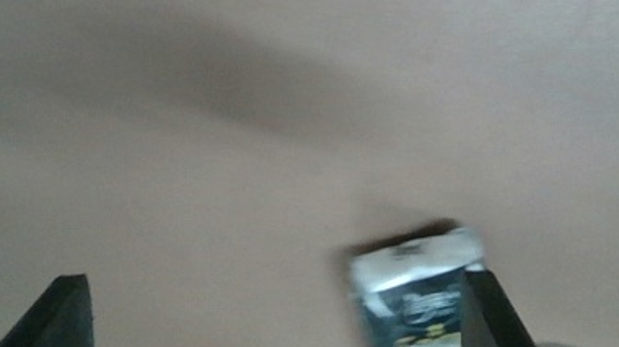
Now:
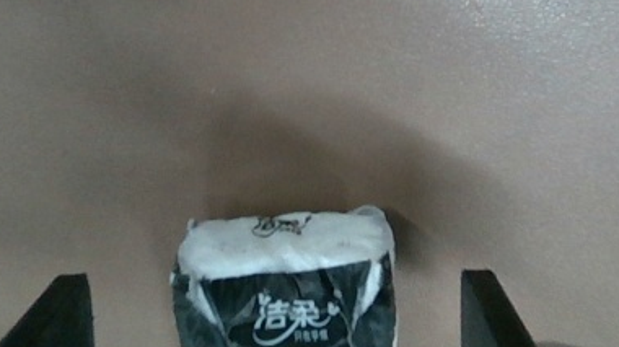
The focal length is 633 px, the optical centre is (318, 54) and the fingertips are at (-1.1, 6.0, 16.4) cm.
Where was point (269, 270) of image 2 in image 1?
[411, 280]
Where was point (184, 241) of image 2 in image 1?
[351, 271]
